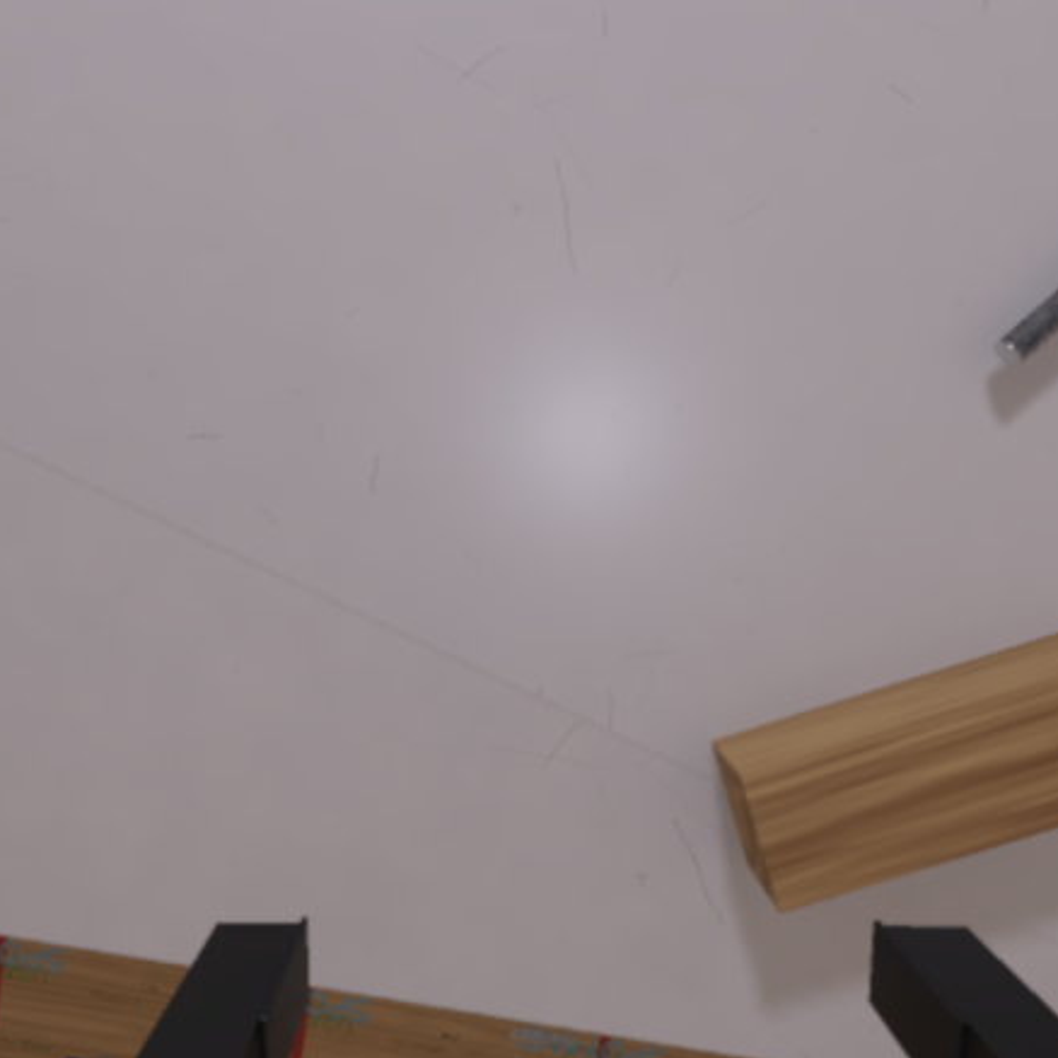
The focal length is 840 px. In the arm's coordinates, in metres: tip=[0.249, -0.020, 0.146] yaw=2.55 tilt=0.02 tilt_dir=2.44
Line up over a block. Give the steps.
Block: at (950, 764)
Where the gripper would land: (538, 736)
Offset right in the image ≈ 0.097 m
Offset up in the image ≈ 0.001 m
Image right, in the arm's axes = (cos(yaw), sin(yaw)) = (cos(2.55), sin(2.55)) = (-0.830, 0.558)
Image up, in the arm's axes = (-sin(yaw), cos(yaw)) = (-0.558, -0.830)
Move = offset right × image right + offset up × image up = 0.097 × (-0.830, 0.558) + 0.001 × (-0.558, -0.830) = (-0.081, 0.053) m
New position = tip + move = (0.249, -0.020) + (-0.081, 0.053) = (0.168, 0.033) m
Distance to move = √((-0.081)² + 0.053²) = 0.097 m
Already lined up (within 0.02 m)? 0.097 ≥ 0.02, so no
